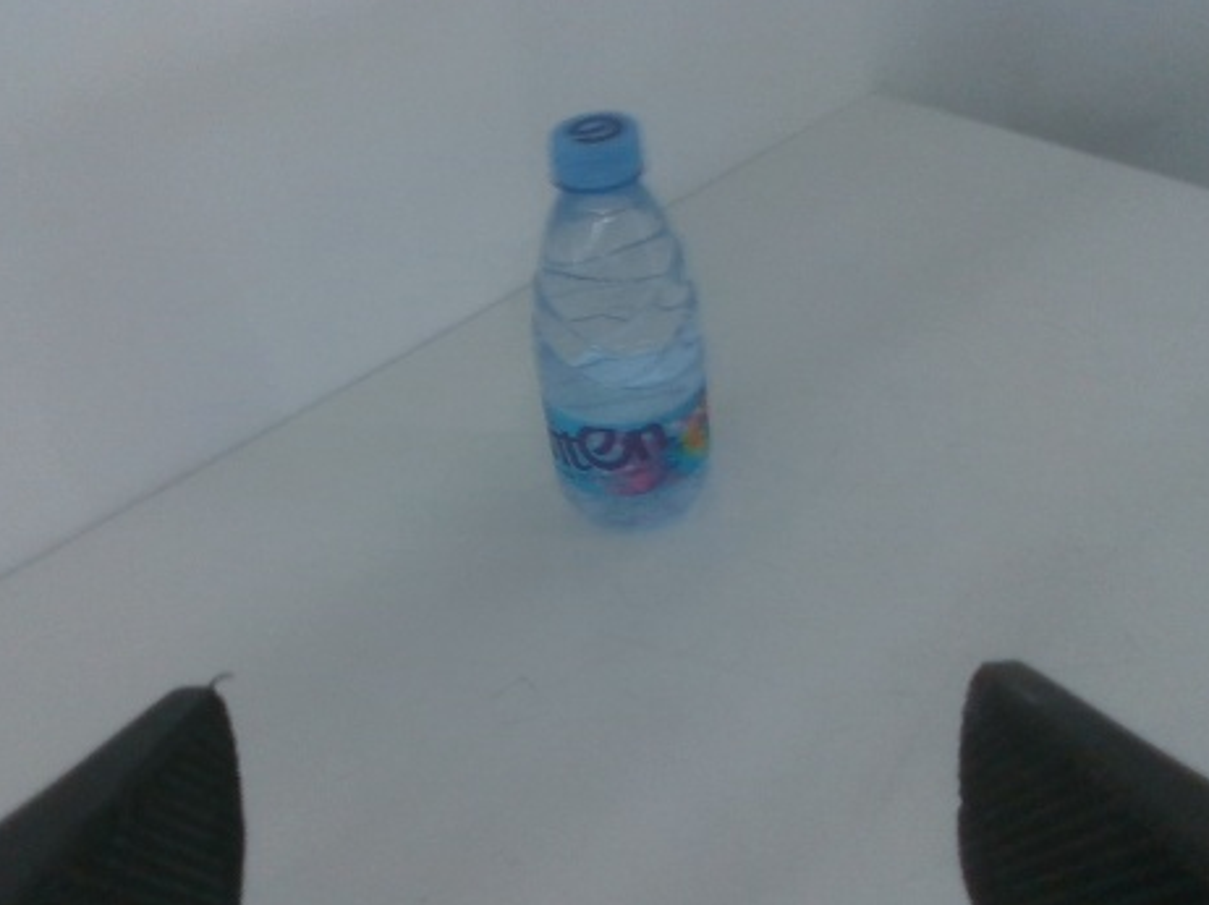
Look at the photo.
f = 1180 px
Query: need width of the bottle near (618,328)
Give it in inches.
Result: Roughly 2.5 inches
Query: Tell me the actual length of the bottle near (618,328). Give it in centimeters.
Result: Roughly 16.1 centimeters
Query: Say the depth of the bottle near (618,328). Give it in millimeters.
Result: Roughly 421 millimeters
